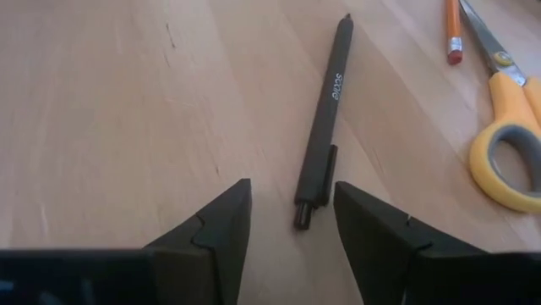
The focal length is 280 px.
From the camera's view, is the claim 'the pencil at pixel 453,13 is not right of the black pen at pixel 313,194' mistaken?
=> yes
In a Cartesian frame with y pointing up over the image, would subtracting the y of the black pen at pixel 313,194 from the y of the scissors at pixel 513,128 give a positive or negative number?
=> positive
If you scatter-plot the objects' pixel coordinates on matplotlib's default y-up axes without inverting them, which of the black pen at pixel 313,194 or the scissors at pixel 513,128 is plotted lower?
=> the scissors
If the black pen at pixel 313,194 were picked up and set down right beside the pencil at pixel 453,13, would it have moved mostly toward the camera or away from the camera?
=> away from the camera
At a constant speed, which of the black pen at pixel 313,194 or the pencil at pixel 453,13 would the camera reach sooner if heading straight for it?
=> the black pen
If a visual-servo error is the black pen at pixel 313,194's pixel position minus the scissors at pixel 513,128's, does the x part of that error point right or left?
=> left
